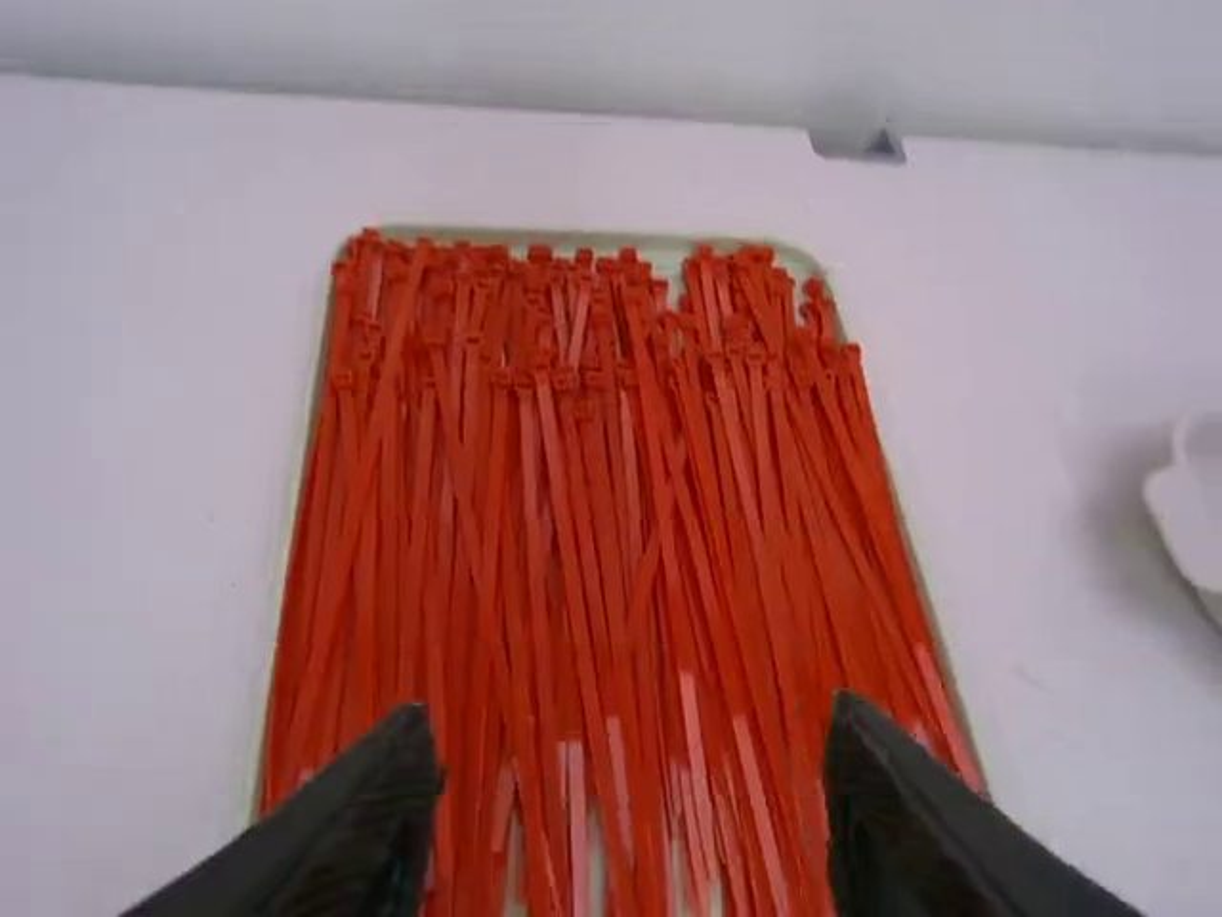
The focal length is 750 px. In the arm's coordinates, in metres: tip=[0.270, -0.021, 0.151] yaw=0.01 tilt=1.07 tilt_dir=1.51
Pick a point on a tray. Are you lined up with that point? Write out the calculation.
Tray: at (787, 255)
Spot straight below the gripper: (565, 889)
Gap right in the picture ≈ 0.112 m
Gap up in the picture ≈ 0.314 m
Picture right, in the arm's axes = (cos(yaw), sin(yaw)) = (cos(0.01), sin(0.01)) = (1.000, 0.010)
Picture up, in the arm's axes = (-sin(yaw), cos(yaw)) = (-0.010, 1.000)
Move = gap right · picture right + gap up · picture up = 0.112 · (1.000, 0.010) + 0.314 · (-0.010, 1.000) = (0.109, 0.315) m
New position = tip + move = (0.270, -0.021) + (0.109, 0.315) = (0.379, 0.294) m
Distance to move = √(0.109² + 0.315²) = 0.333 m
Lined up (within 0.02 m)? 0.333 ≥ 0.02, so no
